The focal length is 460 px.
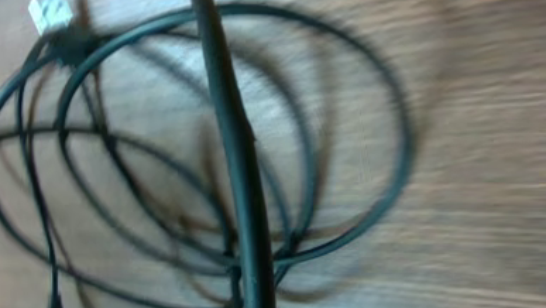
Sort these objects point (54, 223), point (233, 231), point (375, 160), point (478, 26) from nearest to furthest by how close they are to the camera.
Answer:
point (478, 26) → point (375, 160) → point (233, 231) → point (54, 223)

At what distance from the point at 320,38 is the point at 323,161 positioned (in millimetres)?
40

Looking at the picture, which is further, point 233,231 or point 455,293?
point 233,231

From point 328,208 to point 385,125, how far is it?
3.5 cm

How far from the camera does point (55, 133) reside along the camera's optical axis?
218mm

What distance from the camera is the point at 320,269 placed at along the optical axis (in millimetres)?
165

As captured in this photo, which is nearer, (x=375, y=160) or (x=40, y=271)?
(x=375, y=160)

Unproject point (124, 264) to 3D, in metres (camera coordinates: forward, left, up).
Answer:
(0.215, 0.071, -0.053)

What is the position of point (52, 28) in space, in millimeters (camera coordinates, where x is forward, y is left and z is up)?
(202, 98, 56)

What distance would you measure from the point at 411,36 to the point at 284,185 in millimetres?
66

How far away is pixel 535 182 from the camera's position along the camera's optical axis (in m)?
0.126

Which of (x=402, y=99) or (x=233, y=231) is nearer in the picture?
(x=402, y=99)

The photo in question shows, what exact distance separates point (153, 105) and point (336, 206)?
8.5cm

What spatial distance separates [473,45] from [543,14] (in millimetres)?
18

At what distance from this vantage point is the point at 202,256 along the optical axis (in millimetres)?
191

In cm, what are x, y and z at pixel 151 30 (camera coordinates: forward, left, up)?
(17.4, 4.6, 4.7)

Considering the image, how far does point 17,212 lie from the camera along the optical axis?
0.249m

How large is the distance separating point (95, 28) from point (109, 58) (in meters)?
0.014

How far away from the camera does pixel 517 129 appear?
0.413 ft

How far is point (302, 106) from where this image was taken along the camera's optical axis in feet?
0.506

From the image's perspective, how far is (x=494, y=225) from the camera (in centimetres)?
13.4

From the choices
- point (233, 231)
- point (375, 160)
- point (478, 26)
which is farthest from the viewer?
point (233, 231)

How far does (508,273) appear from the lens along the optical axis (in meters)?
0.135
